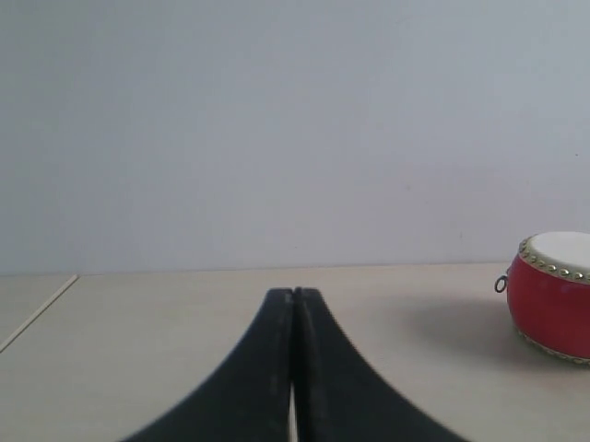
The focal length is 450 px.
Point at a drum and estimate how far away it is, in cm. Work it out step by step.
Pixel: (553, 293)
Edges: (542, 233), (542, 348)
Apparent span = 348 − 233 = 115 px
Real span ≈ 12.2 cm
Depth = focal length × real span / apparent span = 450 × 12.2 / 115 = 47.7 cm
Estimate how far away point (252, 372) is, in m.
0.08
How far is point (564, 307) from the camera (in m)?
0.44
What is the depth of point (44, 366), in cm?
50.6
